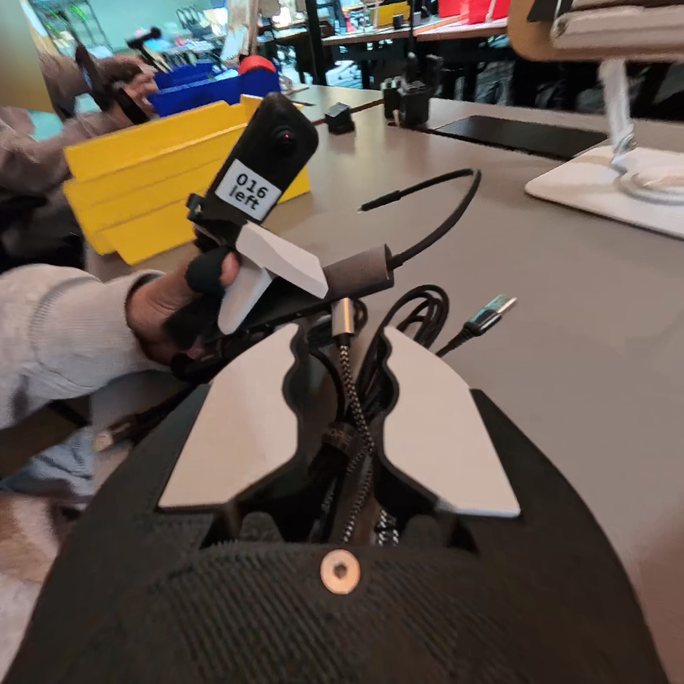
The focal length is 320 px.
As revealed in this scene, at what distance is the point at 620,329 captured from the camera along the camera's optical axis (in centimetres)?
22.2

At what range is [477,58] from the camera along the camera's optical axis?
1.78 m

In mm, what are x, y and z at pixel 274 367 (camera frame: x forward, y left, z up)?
(102, 21, -8)

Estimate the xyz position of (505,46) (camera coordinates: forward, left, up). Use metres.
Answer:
(1.646, -0.813, 1.473)

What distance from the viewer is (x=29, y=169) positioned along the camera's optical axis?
29.79 inches

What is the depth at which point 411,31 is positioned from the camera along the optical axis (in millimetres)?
1840

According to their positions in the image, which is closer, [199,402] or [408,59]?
[199,402]

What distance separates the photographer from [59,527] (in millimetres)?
237

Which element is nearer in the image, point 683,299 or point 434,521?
point 434,521

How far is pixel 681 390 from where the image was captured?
0.605 ft

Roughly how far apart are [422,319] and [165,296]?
178mm

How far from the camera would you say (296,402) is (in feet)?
0.73

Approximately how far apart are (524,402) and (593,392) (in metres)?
0.04

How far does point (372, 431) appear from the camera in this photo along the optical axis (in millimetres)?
171

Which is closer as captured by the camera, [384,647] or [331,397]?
[384,647]

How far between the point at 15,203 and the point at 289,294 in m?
1.02

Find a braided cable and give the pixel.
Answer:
[353, 396]

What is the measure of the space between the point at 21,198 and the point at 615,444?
119.8 centimetres

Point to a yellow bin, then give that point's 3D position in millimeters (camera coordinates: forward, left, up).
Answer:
(157,179), at (363, 206, 180)

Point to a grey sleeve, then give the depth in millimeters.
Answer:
(19, 337), 217 millimeters

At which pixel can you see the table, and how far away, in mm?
[582, 358], 210 mm
